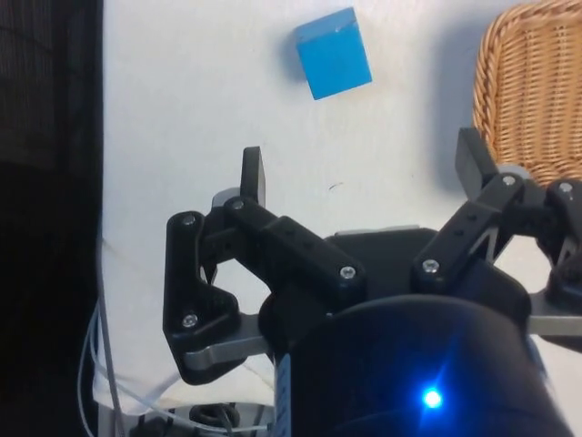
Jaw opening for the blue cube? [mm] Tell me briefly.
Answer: Approximately 50 mm.
